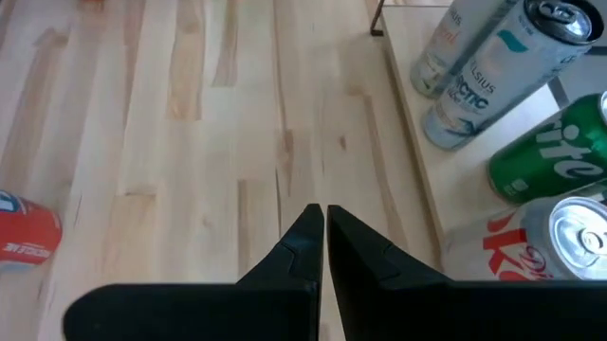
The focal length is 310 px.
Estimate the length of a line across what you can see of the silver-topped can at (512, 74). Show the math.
Real span ≈ 5.2 cm
Endpoints: (487, 41), (528, 94)
Apparent span = sqrt((528 - 487)^2 + (94 - 41)^2) = 67 px
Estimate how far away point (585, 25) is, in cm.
20.4
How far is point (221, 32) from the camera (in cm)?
43.4
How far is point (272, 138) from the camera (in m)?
0.375
